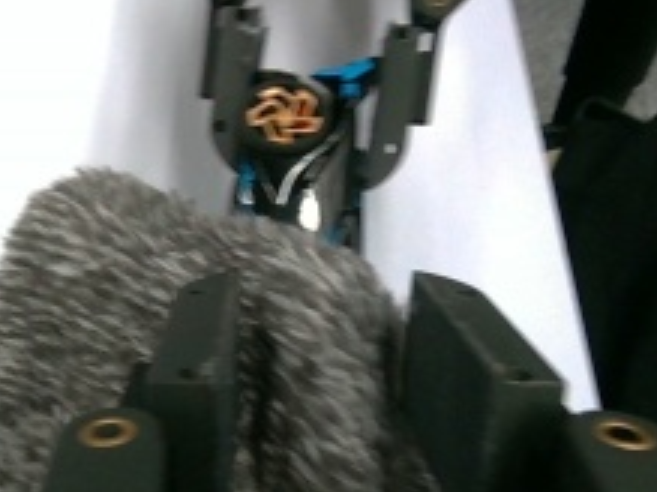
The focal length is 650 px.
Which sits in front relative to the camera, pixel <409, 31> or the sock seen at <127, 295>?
the sock seen at <127, 295>

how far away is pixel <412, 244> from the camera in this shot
217 mm

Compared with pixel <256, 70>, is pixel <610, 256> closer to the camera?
no

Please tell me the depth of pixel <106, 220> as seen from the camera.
142 mm

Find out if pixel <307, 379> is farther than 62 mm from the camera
yes

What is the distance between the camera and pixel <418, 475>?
108 mm

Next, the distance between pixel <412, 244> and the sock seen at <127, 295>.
110 mm

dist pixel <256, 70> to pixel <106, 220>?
53 mm

